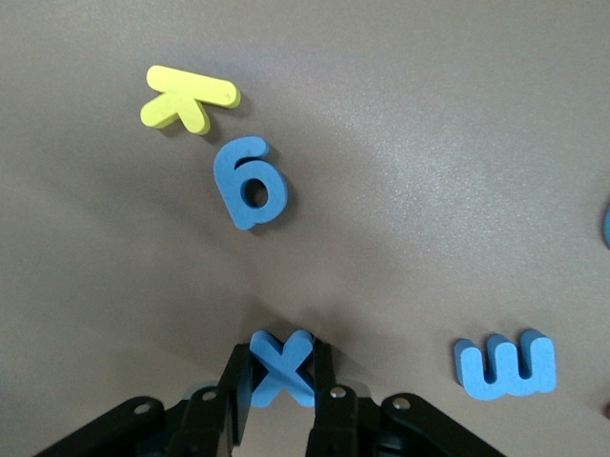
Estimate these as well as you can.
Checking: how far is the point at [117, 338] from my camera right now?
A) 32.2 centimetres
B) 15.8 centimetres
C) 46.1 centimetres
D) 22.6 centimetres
B

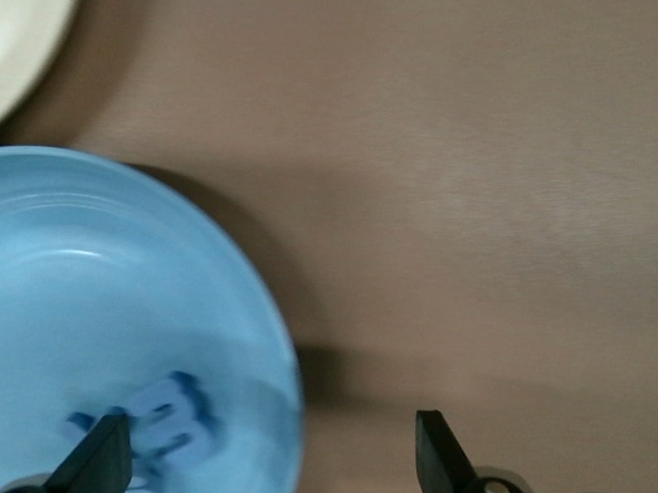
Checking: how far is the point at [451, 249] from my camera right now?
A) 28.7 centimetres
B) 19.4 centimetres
B

